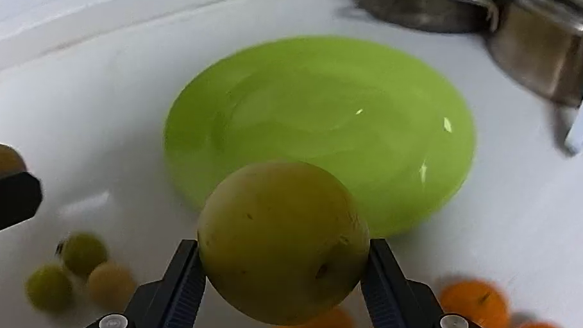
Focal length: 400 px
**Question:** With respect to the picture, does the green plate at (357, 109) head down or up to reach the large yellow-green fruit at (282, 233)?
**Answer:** down

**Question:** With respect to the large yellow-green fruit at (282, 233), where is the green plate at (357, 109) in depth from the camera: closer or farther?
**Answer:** farther

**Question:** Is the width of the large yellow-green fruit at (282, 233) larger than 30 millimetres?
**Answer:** yes

